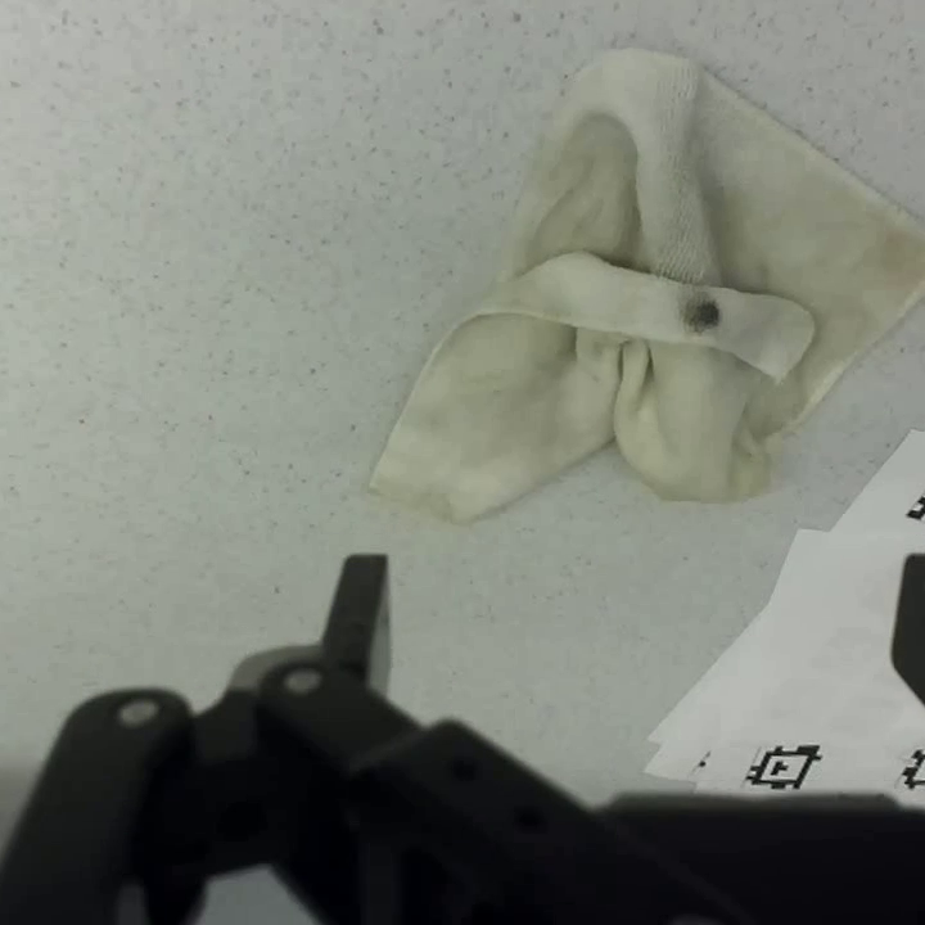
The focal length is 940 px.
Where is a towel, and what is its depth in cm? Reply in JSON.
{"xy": [712, 265], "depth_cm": 39.9}
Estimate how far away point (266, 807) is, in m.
0.115
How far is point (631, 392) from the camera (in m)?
0.418
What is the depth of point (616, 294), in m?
0.404
